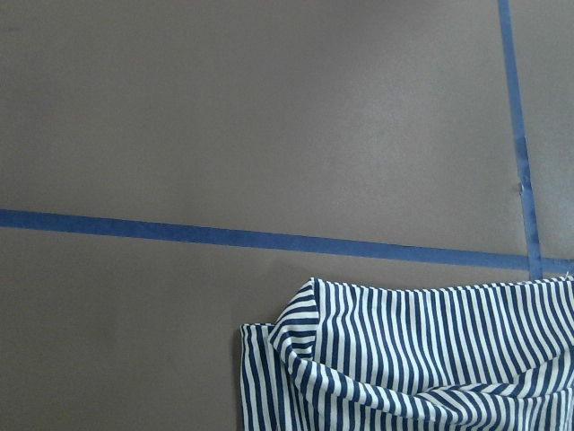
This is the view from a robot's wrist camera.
**Question:** how far between the point at (66, 108) and the point at (438, 285)
(in mm) No need to be exact.
**Answer:** 255 mm

**Question:** Looking at this photo, would you say the point at (454, 89) is nearer to the camera than the point at (438, 285)?
**Answer:** no

**Question:** Can you tell how far the point at (138, 68) is from the camera? (in mm) No need to be exact.
**Answer:** 268 mm

